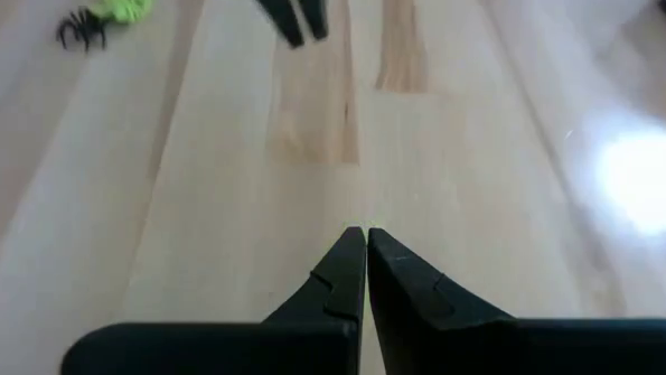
Looking through the camera, the spot at <149, 215> is about 14.3 cm away.
The spot at <150, 124> lies at a distance from the spot at <149, 215> of about 4.6 cm.
The camera is separated from the spot at <636, 232> by 16.7 cm.
The range from the camera to the spot at <150, 124> is 16.5 cm.
The spot at <462, 11> has a depth from the camera of 24.3 cm.
From the viewpoint of this photo, the spot at <206, 31> is 20.1 cm away.
Going straight from the spot at <462, 11> to the spot at <206, 31> covers 16.6 cm.
